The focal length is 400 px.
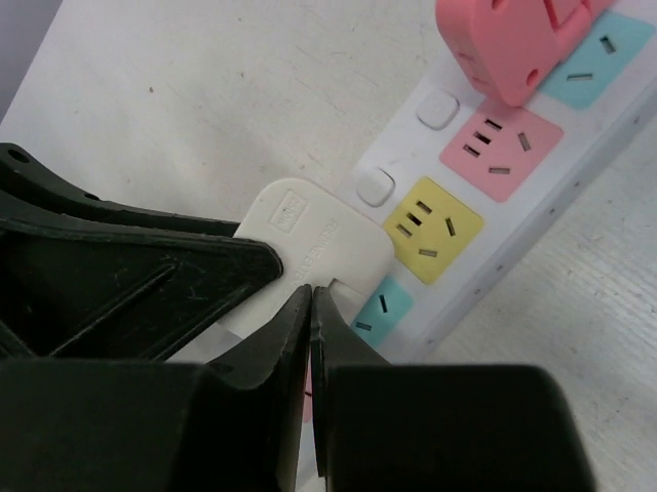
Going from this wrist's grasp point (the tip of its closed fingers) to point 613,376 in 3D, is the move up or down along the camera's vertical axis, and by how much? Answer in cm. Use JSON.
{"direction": "down", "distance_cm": 3.0}

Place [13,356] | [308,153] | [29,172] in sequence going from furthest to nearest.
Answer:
[308,153] > [29,172] > [13,356]

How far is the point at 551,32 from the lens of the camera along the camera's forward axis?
13.6cm

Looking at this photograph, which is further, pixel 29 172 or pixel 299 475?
pixel 29 172

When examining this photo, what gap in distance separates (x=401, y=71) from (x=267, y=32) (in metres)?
0.114

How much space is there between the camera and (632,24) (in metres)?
0.140

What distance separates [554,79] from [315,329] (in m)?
0.131

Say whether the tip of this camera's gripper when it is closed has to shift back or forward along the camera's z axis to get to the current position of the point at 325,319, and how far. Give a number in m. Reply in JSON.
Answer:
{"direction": "back", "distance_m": 0.041}

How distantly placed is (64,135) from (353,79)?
0.335m

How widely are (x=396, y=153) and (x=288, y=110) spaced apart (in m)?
0.104

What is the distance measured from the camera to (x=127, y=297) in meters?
0.134

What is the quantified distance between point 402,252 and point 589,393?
89 mm

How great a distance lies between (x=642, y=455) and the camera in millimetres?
142

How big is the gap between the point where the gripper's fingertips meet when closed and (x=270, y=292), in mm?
16

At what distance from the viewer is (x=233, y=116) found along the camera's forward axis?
27.9cm

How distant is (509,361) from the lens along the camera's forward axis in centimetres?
16.8

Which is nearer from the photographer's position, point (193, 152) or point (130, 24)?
point (193, 152)

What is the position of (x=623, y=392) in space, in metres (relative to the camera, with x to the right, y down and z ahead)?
(0.109, 0.052, 0.147)

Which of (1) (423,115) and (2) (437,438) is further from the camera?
(1) (423,115)

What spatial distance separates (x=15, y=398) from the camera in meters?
0.032

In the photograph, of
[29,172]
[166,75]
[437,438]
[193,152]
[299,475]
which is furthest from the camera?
[166,75]

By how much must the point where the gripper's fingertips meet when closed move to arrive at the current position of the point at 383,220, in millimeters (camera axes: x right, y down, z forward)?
(30, -30, 26)

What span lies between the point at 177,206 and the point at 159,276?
174 mm

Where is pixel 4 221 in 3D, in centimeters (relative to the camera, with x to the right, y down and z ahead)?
(-9.7, -0.9, 11.9)

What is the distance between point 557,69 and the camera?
14.9 centimetres

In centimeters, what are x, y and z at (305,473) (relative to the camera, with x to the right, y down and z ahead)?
(-0.4, 4.1, 7.3)

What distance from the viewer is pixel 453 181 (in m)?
0.163
